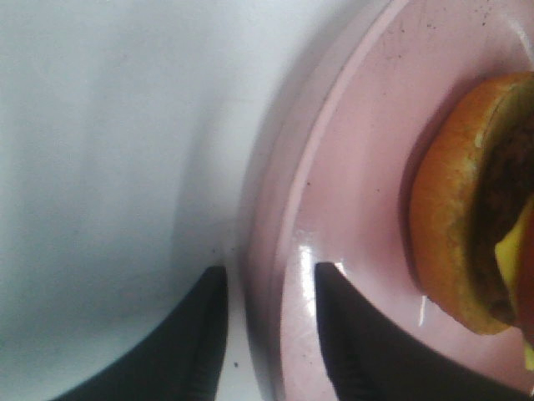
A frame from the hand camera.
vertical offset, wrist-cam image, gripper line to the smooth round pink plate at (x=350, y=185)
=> 2.7 cm up.
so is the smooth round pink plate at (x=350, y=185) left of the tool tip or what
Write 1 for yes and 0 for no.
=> 0
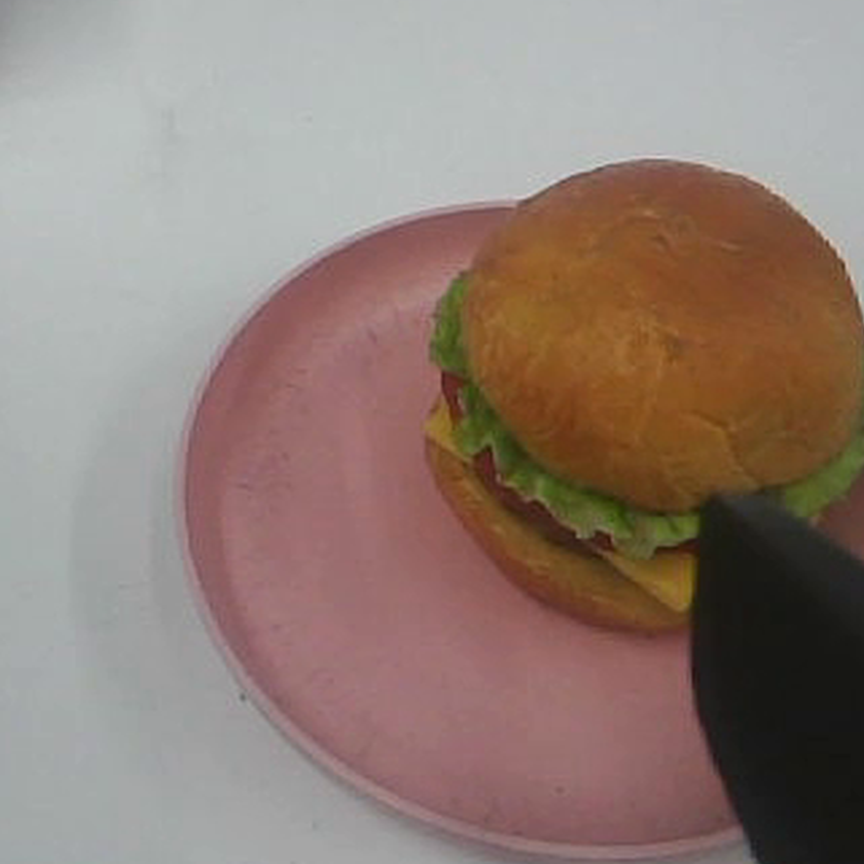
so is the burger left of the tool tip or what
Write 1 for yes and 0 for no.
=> 0
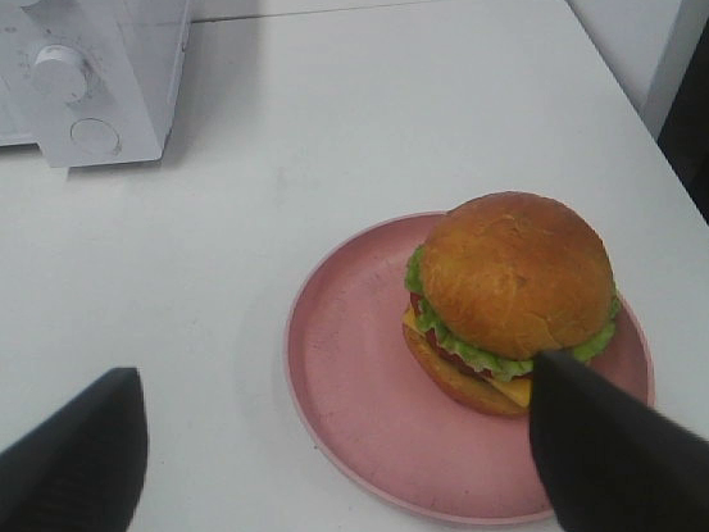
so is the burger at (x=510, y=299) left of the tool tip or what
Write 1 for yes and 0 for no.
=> 0
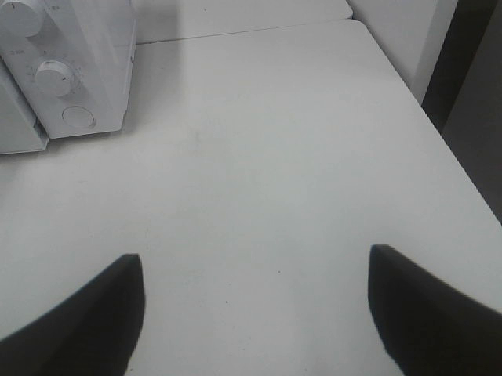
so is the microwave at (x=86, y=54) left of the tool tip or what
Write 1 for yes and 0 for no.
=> 1
